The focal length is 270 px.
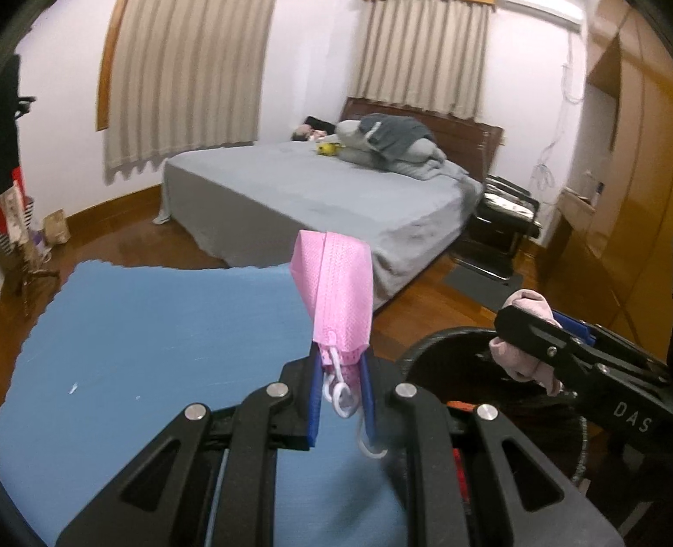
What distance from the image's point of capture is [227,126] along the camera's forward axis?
217.4 centimetres

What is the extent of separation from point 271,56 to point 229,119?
90.4 cm

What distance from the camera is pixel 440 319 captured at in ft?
3.961

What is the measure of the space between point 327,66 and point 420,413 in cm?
373.7

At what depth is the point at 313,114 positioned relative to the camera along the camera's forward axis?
3022 mm

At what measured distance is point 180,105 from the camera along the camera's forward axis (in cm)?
167.7

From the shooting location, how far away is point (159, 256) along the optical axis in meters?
1.352

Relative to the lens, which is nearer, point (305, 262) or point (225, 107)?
point (305, 262)

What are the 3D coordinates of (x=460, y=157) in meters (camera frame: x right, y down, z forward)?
(1.170, -1.105, 2.167)

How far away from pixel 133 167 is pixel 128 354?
88.65 inches

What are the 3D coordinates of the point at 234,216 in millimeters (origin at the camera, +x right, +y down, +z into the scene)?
(-452, -254, 1110)

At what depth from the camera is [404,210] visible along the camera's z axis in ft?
3.328

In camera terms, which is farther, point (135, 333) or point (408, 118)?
point (408, 118)

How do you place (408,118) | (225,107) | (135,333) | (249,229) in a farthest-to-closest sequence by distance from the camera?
(225,107) > (408,118) > (249,229) > (135,333)

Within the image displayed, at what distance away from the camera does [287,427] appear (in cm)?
6.5

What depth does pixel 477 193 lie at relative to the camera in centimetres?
198.6

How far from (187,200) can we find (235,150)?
0.588m

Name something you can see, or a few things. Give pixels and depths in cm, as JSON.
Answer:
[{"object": "blue cloth-covered table", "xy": [143, 338], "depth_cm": 30.0}, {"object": "folded pink face mask", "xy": [336, 294], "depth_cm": 10.9}]
